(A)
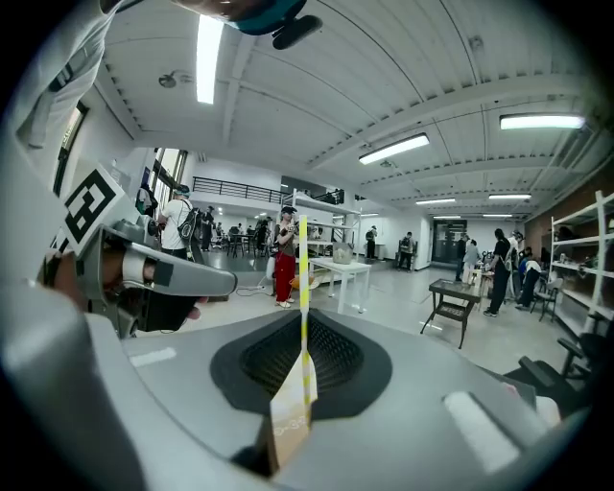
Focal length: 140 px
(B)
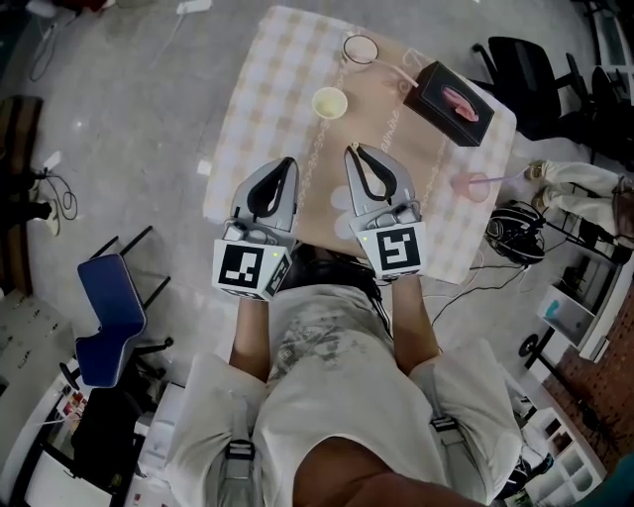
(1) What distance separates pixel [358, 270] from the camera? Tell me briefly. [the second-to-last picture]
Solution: Its depth is about 1.88 m.
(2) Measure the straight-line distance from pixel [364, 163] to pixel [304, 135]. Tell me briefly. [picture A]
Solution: About 1.18 m, straight-line.
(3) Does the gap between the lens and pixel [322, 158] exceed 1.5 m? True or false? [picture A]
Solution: true
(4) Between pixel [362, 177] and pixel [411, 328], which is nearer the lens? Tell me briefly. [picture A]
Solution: Pixel [411, 328] sits closer.
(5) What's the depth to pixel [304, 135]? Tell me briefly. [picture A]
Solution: Roughly 2.25 m.
